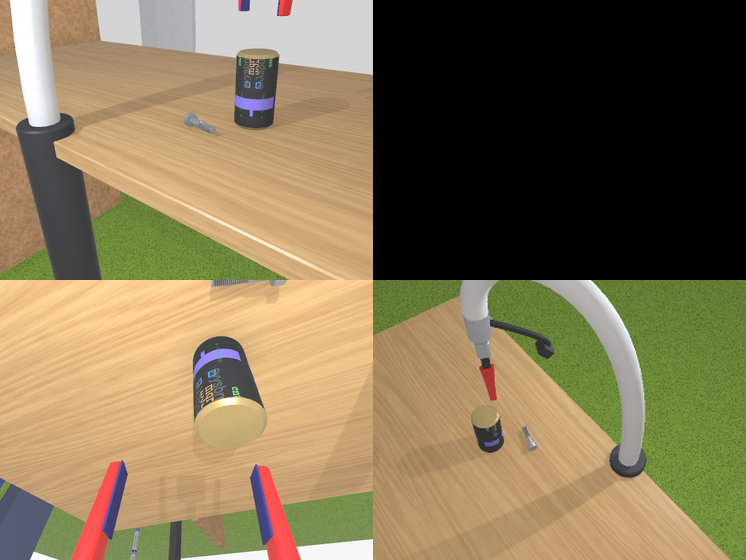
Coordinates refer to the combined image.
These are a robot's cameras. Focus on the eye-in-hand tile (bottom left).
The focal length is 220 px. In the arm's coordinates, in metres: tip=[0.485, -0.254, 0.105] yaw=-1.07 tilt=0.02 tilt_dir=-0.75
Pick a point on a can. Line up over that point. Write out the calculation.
Can: pixel (225, 396)
Spot straight below the gripper: (189, 338)
Error right in the picture: about 0.030 m
Error up in the picture: about 0.004 m
Picture right, in the arm's axes = (cos(yaw), sin(yaw)) = (cos(-1.07), sin(-1.07)) = (0.480, -0.877)
Picture up, in the arm's axes = (-sin(yaw), cos(yaw)) = (0.877, 0.480)
Move = error right * picture right + error up * picture up = 0.030 * (0.480, -0.877) + 0.004 * (0.877, 0.480) = (0.018, -0.024) m
Goal = tip + move = (0.485, -0.254) + (0.018, -0.024) = (0.503, -0.278) m
Length of the move = sqrt(0.018^2 + (-0.024)^2) = 0.030 m
Lined up before the move (within 0.02 m)? 0.030 >= 0.02, so no
